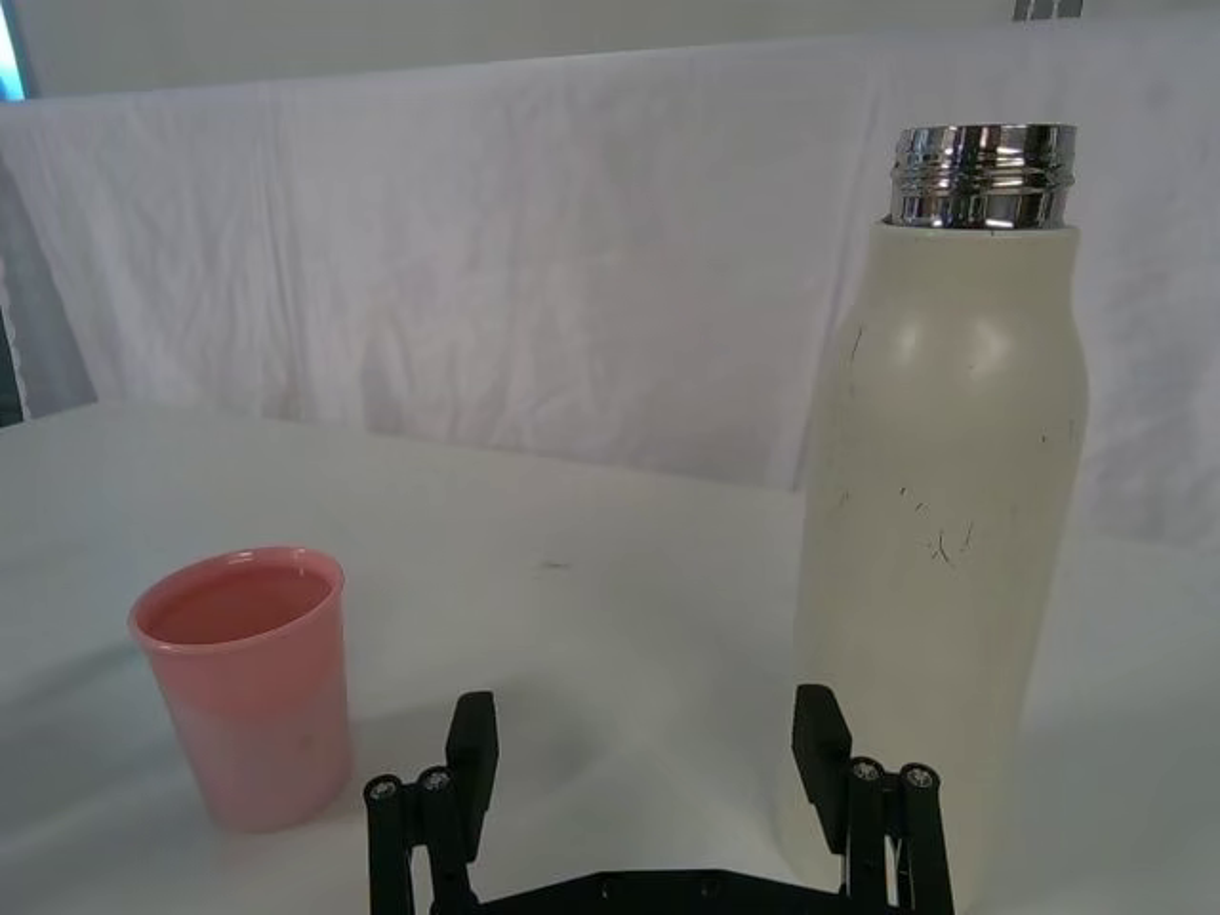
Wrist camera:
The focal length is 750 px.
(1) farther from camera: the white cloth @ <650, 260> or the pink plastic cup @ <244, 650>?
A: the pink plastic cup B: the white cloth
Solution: B: the white cloth
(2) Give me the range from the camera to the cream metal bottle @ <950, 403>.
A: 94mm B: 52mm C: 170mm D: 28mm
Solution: C: 170mm
